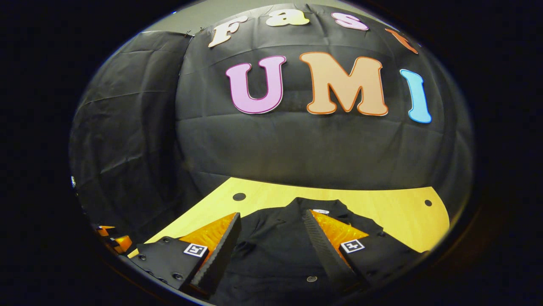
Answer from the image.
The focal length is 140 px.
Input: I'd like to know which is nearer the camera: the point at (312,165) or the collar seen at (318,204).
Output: Of the point at (312,165) and the collar seen at (318,204), the lower depth value goes to the collar seen at (318,204).
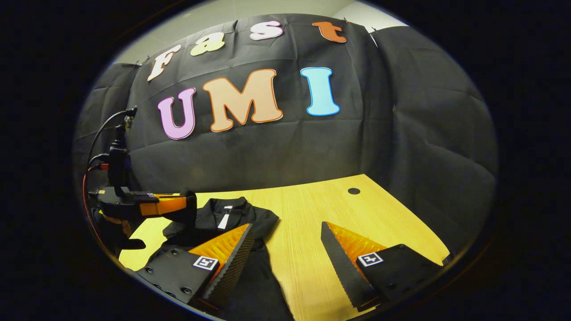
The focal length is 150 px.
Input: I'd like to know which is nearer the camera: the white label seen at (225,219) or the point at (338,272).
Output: Of the white label seen at (225,219) and the point at (338,272), the lower depth value goes to the point at (338,272).
